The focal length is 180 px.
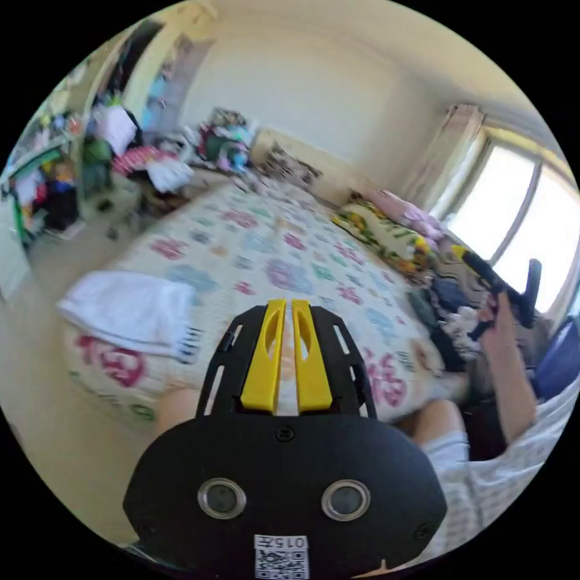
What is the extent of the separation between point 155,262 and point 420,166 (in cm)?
291.1

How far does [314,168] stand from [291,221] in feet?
4.13

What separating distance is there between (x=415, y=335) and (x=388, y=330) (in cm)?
23.0

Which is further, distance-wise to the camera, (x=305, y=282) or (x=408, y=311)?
(x=408, y=311)

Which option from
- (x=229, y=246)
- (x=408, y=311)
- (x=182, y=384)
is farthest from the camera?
(x=408, y=311)

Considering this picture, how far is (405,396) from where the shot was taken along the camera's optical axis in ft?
1.50

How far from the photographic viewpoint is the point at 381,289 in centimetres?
96.2

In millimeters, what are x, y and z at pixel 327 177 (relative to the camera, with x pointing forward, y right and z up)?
(2025, 491, 1490)

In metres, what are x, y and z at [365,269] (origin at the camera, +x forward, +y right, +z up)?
(1.072, 0.490, 0.137)

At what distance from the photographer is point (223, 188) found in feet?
4.10

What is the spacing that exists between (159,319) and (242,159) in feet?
6.84

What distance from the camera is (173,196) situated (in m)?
1.57

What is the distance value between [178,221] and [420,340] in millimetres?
1320

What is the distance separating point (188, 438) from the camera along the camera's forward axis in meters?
0.04

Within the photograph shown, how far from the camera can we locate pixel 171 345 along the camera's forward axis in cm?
32.0

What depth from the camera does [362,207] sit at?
1.67 meters

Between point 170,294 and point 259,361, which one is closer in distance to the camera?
point 259,361

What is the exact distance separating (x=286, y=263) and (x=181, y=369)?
0.56 metres

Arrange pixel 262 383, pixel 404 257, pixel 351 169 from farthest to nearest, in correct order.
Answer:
pixel 351 169 → pixel 404 257 → pixel 262 383

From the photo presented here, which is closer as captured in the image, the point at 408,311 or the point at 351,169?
the point at 408,311

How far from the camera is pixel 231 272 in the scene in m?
0.57

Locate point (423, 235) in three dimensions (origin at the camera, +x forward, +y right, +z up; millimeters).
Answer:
(1284, 1209, 505)

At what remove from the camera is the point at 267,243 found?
802 mm
